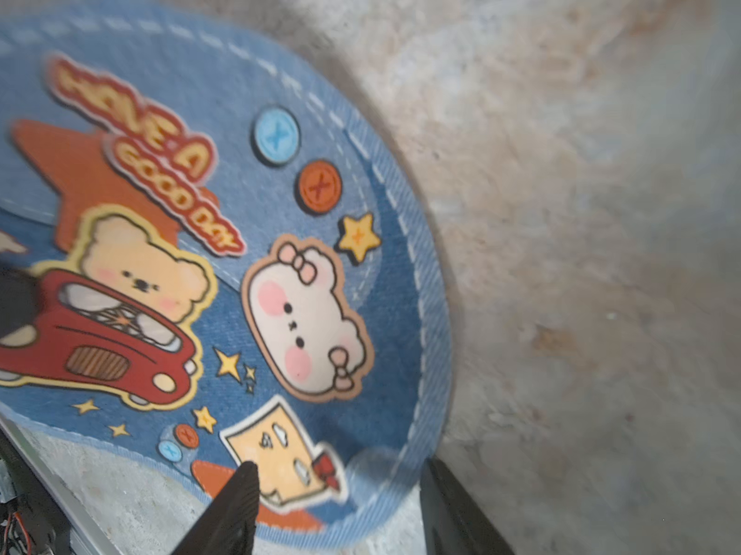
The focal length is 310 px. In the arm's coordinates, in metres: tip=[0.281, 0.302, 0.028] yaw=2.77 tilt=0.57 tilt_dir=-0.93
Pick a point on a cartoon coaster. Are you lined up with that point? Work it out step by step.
Cartoon coaster: at (152, 161)
Where the gripper would land: (359, 447)
Offset right in the picture ≈ -0.056 m
Offset up in the picture ≈ 0.085 m
Picture right, in the arm's axes = (cos(yaw), sin(yaw)) = (cos(2.77), sin(2.77)) = (-0.932, 0.363)
Picture up, in the arm's axes = (-sin(yaw), cos(yaw)) = (-0.363, -0.932)
Move = offset right · picture right + offset up · picture up = -0.056 · (-0.932, 0.363) + 0.085 · (-0.363, -0.932) = (0.021, -0.100) m
Goal = tip + move = (0.281, 0.302) + (0.021, -0.100) = (0.302, 0.202) m
Length of the move = √(0.021² + (-0.100)²) = 0.102 m
Lined up (within 0.02 m)? 0.102 ≥ 0.02, so no
